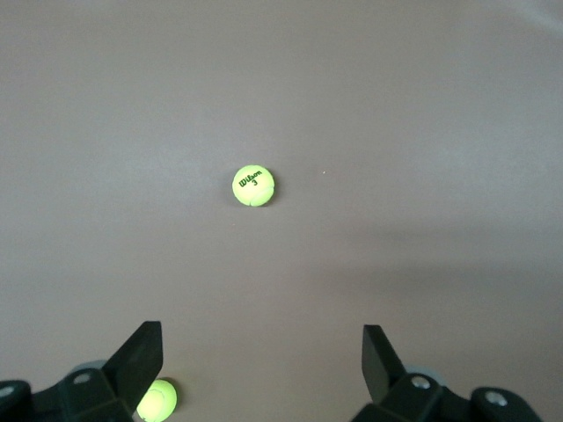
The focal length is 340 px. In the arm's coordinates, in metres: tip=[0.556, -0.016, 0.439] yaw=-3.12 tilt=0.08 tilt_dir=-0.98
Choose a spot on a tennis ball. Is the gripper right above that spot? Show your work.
Tennis ball: at (252, 182)
Where the gripper would land: (289, 243)
Error right in the picture ≈ -0.055 m
Error up in the picture ≈ 0.105 m
Picture right, in the arm's axes = (cos(yaw), sin(yaw)) = (cos(-3.12), sin(-3.12)) = (-1.000, -0.022)
Picture up, in the arm's axes = (-sin(yaw), cos(yaw)) = (0.022, -1.000)
Move = error right * picture right + error up * picture up = -0.055 * (-1.000, -0.022) + 0.105 * (0.022, -1.000) = (0.057, -0.104) m
New position = tip + move = (0.556, -0.016) + (0.057, -0.104) = (0.613, -0.120) m
Length of the move = sqrt(0.057^2 + (-0.104)^2) = 0.119 m
Lined up (within 0.02 m)? 0.119 >= 0.02, so no
